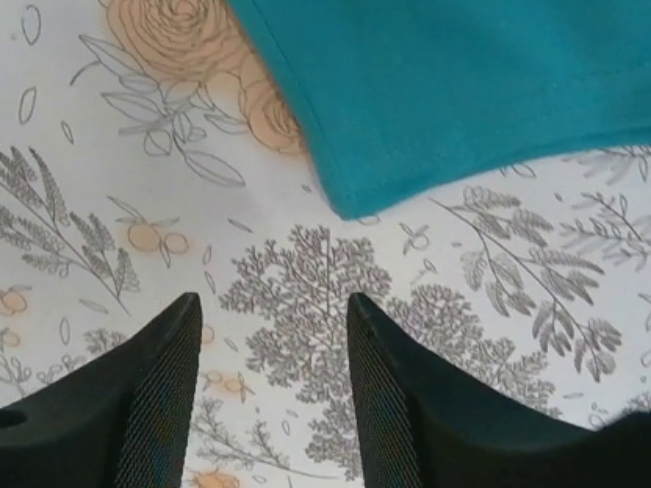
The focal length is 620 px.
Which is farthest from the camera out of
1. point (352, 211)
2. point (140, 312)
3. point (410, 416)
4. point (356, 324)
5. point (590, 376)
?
point (590, 376)

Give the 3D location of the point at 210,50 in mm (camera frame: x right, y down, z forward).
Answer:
(-32, -54, 168)

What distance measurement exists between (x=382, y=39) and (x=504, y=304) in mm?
108

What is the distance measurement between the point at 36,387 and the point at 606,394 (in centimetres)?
23.0

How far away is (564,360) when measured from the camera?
24.3 centimetres

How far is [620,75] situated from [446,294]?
91 mm

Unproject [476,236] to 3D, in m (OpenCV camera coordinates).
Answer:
(0.050, -0.002, 0.208)

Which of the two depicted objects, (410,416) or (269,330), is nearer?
(410,416)

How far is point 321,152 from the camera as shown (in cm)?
18.4

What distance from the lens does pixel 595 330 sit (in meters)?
0.234

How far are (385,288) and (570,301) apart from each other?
0.066 meters

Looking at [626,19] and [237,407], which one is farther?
[237,407]

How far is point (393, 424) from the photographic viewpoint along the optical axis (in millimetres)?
92

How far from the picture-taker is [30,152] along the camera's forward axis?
183mm

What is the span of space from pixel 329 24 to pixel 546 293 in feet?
0.405

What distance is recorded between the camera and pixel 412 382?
9.2 centimetres

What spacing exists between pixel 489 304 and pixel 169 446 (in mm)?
145

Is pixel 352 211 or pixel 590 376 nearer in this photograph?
pixel 352 211

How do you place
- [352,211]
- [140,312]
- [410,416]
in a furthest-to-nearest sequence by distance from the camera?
[140,312], [352,211], [410,416]

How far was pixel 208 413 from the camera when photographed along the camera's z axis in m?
0.256

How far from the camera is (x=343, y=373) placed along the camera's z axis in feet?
0.799

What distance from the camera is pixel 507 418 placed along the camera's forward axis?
0.252 ft

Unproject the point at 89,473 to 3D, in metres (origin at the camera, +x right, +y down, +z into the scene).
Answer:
(-0.025, 0.025, 0.064)
